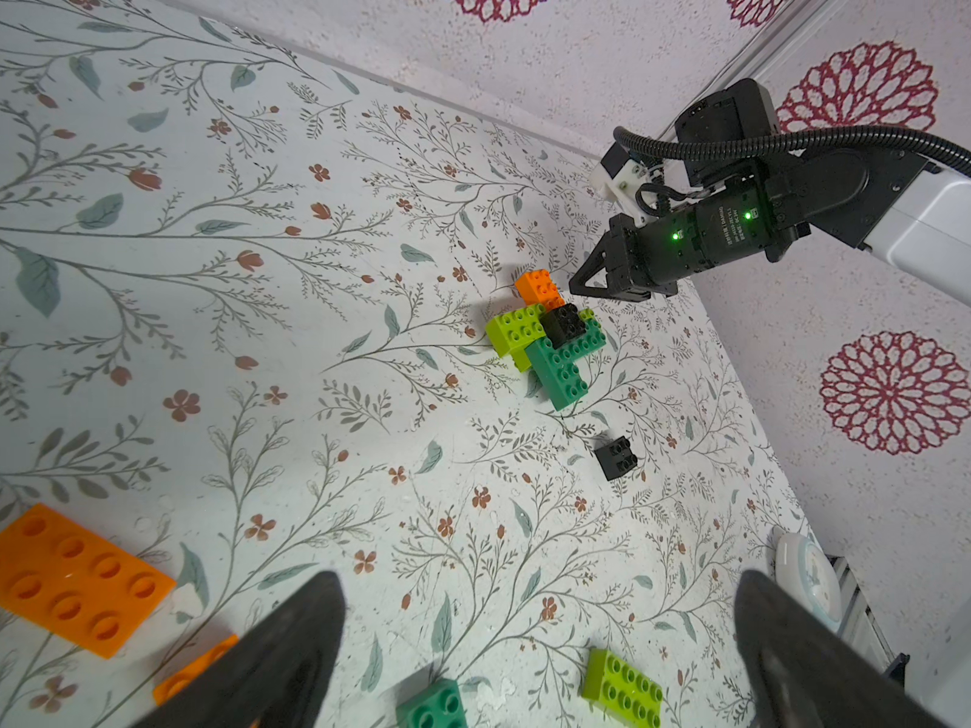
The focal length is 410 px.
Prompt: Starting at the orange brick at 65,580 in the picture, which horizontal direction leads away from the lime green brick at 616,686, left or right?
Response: left

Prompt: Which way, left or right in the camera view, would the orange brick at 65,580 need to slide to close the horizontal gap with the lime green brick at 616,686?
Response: right

